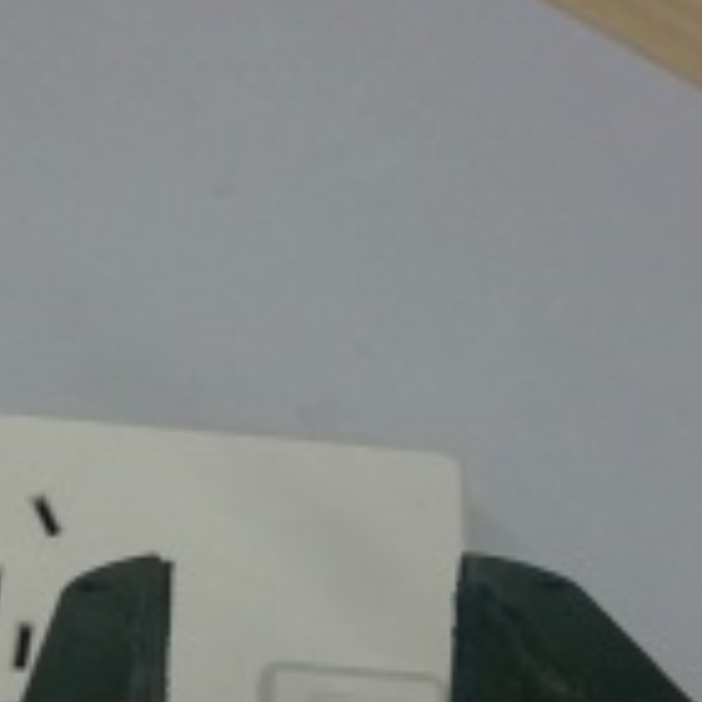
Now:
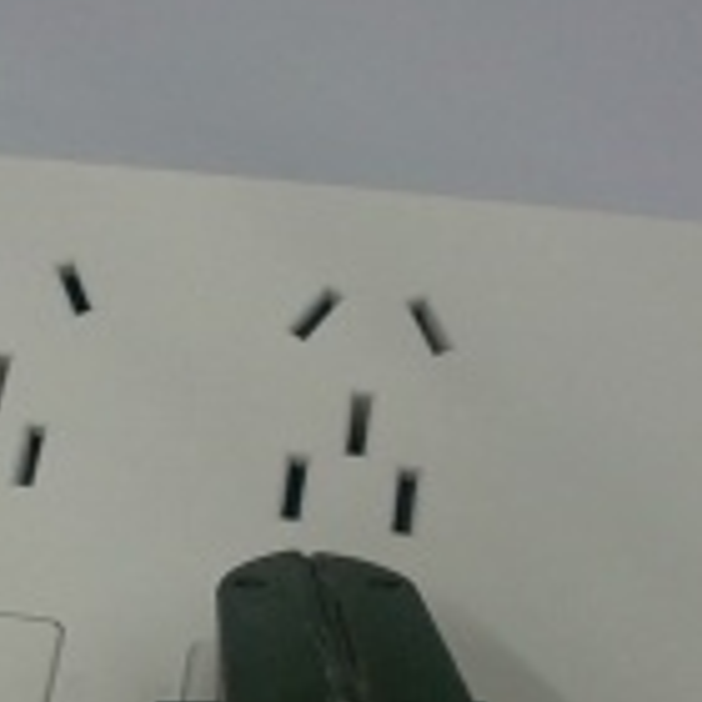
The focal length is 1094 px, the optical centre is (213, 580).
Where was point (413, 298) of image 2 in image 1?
[36, 495]
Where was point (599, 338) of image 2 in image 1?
[168, 522]
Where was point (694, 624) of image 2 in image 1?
out of view
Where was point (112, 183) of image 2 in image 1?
out of view
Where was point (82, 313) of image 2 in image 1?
out of view
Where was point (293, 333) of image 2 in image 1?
out of view
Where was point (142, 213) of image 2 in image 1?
out of view
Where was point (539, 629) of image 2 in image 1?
out of view
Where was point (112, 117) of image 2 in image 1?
out of view
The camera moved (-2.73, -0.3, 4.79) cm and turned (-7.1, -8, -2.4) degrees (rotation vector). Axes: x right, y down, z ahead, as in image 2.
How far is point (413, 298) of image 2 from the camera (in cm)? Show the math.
Match in image 1: (36, 495)
Lens distortion: small
Corrected for the turn = (36, 495) rotated by (7.1, 8, 2.4) degrees = (195, 354)
Disparity in x = 195 − 413 = -218 px
Pixels from centre = 195 − 213 = -18 px
Depth = (focal length × move right − pixels from centre × move ahead) / disparity = (1094 × (-2.73) − (-18) × 4.79) / (-218) = (-2986.62 − (-86.22)) / (-218) = -2900.4 / (-218) = 13.3 cm
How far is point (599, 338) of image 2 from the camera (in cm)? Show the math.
Match in image 1: (168, 522)
Lens distortion: small
Corrected for the turn = (168, 522) rotated by (7.1, 8, 2.4) degrees = (327, 385)
Disparity in x = 327 − 599 = -272 px
Pixels from centre = 327 − 213 = 114 px
Depth = (focal length × move right − pixels from centre × move ahead) / disparity = (1094 × (-2.73) − 114 × 4.79) / (-272) = (-2986.62 − 546.06) / (-272) = -3532.68 / (-272) = 13.0 cm
